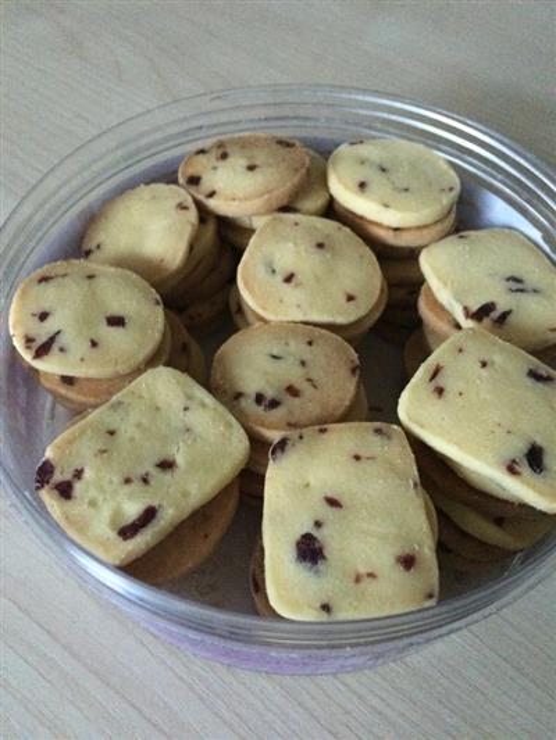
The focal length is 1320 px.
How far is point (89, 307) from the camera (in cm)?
35.9
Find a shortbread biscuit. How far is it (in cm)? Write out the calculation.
Location: (139, 465)
Endpoints: (59, 524), (223, 407)
Apparent span = sqrt((223 - 59)^2 + (524 - 407)^2) = 201 px
Physical span ≈ 5.0 cm
Depth = focal length * physical span / apparent span = 1320 * 5.0 / 201 = 32.8 cm
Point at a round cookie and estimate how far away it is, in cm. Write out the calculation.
Location: (85, 320)
Endpoints: (10, 315), (164, 324)
Apparent span = sqrt((164 - 10)^2 + (324 - 315)^2) = 154 px
Physical span ≈ 4.2 cm
Depth = focal length * physical span / apparent span = 1320 * 4.2 / 154 = 36.0 cm
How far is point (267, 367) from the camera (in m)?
0.36
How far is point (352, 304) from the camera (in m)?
0.37
